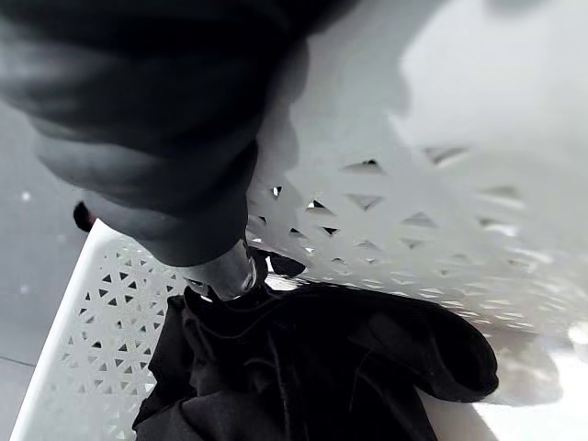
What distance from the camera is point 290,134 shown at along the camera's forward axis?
0.061 metres

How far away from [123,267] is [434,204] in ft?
0.708

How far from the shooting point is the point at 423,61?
0.041 metres

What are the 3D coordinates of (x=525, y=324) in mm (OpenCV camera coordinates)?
(133, 53, 153)

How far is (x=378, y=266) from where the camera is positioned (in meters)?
0.119

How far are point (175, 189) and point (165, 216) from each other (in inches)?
0.47

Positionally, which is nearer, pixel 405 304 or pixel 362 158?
pixel 362 158

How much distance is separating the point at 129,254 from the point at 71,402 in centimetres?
10.4

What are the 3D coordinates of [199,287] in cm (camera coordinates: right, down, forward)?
(-3.4, 2.2, 10.9)

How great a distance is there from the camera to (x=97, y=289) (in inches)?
7.82

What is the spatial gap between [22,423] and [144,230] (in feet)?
0.639

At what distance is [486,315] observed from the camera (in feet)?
0.491

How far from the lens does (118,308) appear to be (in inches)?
8.15

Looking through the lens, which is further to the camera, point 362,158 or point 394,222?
point 394,222

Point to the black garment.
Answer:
(322, 368)

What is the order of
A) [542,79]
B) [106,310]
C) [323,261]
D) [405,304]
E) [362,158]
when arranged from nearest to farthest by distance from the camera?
[542,79], [362,158], [323,261], [405,304], [106,310]

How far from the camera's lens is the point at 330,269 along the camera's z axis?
135mm

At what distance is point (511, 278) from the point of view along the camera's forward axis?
0.102m
